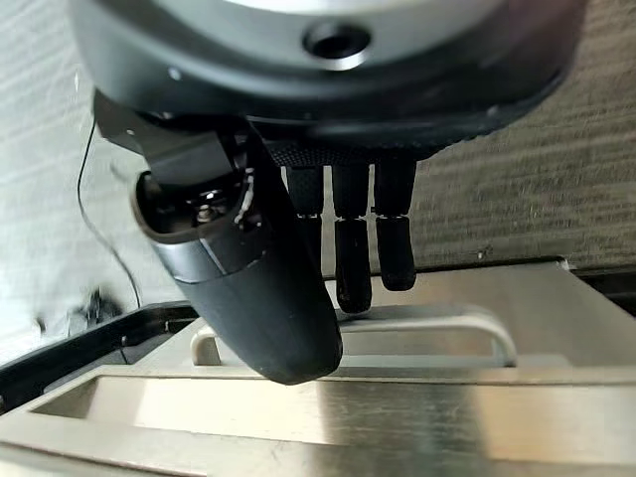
the surface at (438, 40) distance from viewpoint: 4.5 centimetres.
farther of the surface at (45, 411) and the surface at (512, 398): The surface at (45, 411).
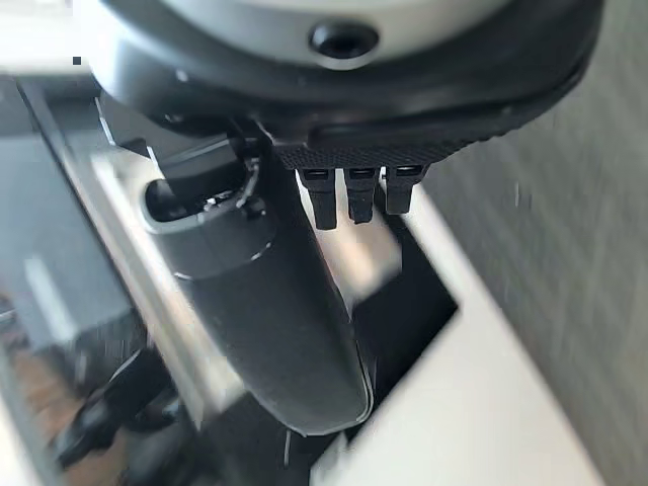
the surface at (582, 257) distance from viewpoint: 53.6 centimetres.
farther of the surface at (275, 319) and the surface at (344, 383): The surface at (344, 383).
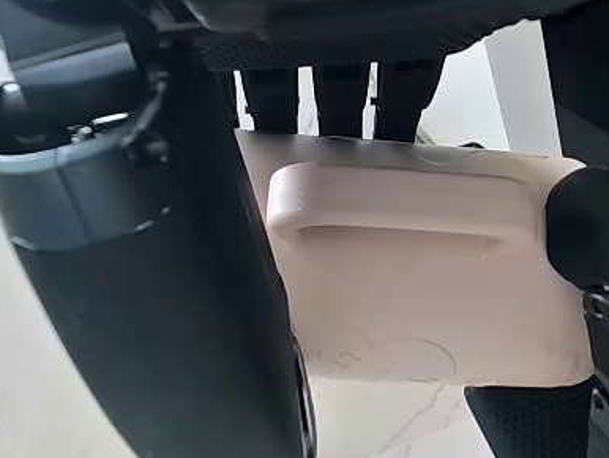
the surface at (524, 356) distance from viewpoint: 12.4 centimetres.
farther of the surface at (160, 447) and the surface at (333, 259): The surface at (333, 259).
